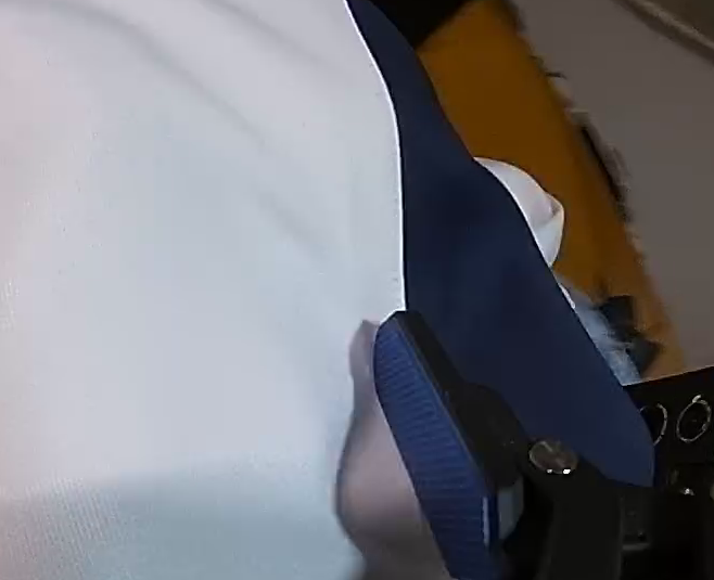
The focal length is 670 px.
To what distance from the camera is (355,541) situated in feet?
0.339

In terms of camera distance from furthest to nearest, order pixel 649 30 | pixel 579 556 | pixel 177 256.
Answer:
pixel 649 30 > pixel 177 256 > pixel 579 556

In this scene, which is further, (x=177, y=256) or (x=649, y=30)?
(x=649, y=30)

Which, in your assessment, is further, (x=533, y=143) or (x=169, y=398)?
(x=533, y=143)

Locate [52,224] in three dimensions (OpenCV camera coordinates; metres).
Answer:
(-0.042, -0.008, 0.084)

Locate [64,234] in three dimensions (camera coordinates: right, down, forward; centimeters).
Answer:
(-4.0, -0.7, 8.5)

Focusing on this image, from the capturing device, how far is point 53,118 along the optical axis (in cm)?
8.6

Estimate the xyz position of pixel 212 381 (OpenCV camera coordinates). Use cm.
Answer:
(-2.0, 1.3, 9.2)

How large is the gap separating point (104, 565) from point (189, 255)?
0.046m

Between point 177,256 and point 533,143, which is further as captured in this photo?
point 533,143

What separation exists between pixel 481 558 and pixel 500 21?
102.3 centimetres

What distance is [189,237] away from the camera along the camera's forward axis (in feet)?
0.314

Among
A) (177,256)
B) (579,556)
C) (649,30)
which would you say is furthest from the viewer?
(649,30)

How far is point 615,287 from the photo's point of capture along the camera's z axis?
967 millimetres

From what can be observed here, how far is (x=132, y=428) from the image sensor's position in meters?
0.083

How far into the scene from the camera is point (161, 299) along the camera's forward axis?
0.090 meters

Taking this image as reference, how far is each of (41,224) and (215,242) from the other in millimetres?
26

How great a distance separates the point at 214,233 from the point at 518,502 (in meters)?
0.059

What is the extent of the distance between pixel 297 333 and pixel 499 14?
3.318 ft

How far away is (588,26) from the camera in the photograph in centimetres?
113.3

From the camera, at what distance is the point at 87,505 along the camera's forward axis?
7.6cm

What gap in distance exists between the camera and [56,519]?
74 mm

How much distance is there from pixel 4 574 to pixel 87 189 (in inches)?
2.15
